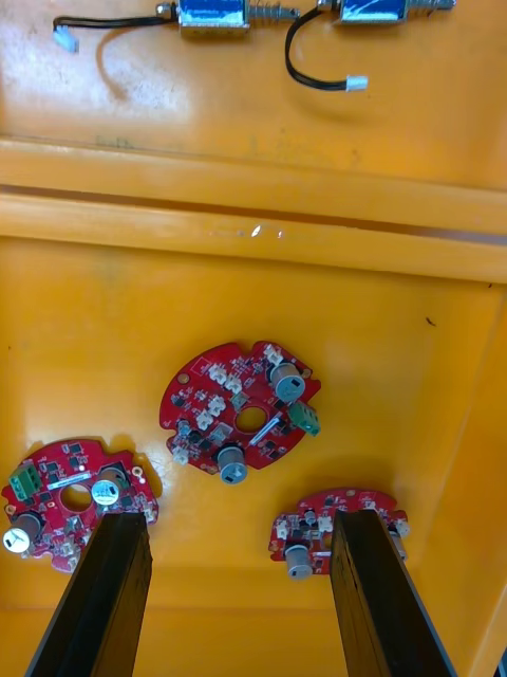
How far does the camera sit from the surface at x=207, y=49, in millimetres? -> Its depth is about 189 mm.
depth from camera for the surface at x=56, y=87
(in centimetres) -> About 19.0 cm from the camera.
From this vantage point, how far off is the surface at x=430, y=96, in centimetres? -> Somewhere near 20.2 cm.
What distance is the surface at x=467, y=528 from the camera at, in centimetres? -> 25.8 cm, roughly.
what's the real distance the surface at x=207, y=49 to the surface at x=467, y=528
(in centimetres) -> About 30.7 cm.
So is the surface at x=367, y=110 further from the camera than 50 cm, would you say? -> No.
